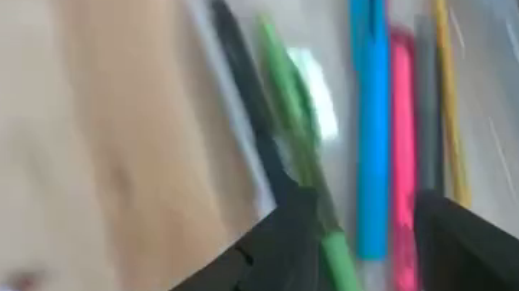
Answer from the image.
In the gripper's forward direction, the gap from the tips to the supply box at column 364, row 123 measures 9.9 cm.
